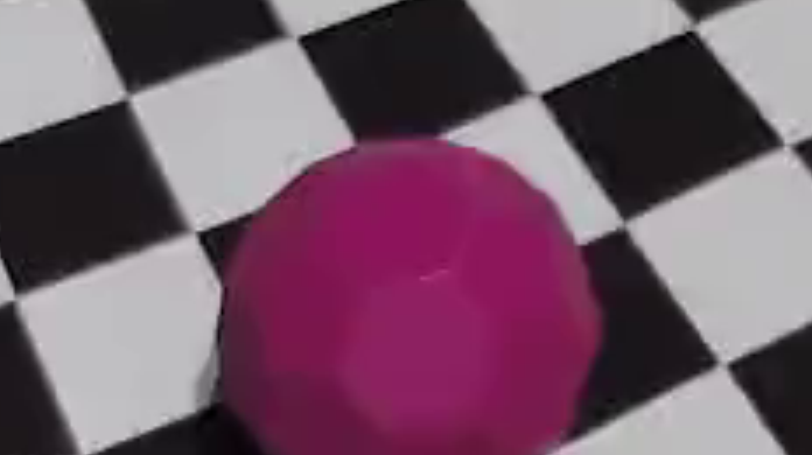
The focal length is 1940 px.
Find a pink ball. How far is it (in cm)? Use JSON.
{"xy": [407, 323], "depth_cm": 15.7}
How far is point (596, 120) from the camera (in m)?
0.204
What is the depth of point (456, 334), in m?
0.158
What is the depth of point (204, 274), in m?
0.195
